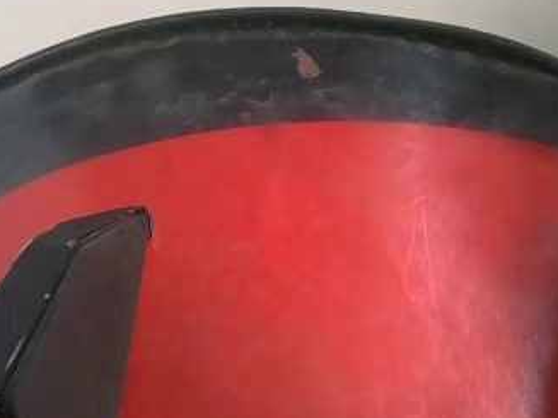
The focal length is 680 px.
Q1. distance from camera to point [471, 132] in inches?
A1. 4.9 in.

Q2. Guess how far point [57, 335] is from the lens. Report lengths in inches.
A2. 2.7 in.

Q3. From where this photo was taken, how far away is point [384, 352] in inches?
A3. 4.0 in.

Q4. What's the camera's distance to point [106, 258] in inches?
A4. 3.6 in.

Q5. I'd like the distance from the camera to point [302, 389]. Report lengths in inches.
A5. 3.9 in.

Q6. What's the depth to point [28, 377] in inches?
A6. 2.5 in.

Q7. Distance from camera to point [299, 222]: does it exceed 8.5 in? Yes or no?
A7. No.

